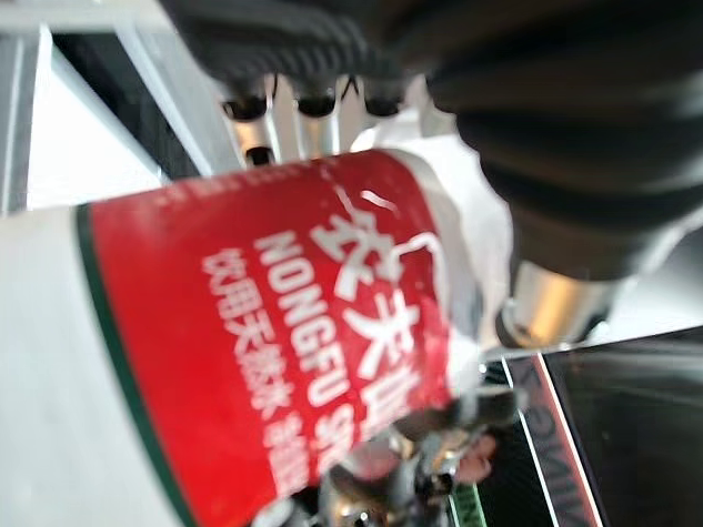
the spot at (128, 336) depth value	6.1 cm
far object the spot at (78, 239) vs the spot at (451, 331)	the spot at (451, 331)
lens-to-spot at (473, 352) distance	9.6 cm
the spot at (448, 200) depth from viewpoint	9.1 cm
lens-to-spot at (503, 308) distance	9.1 cm
the spot at (424, 112) camera range	15.8 cm
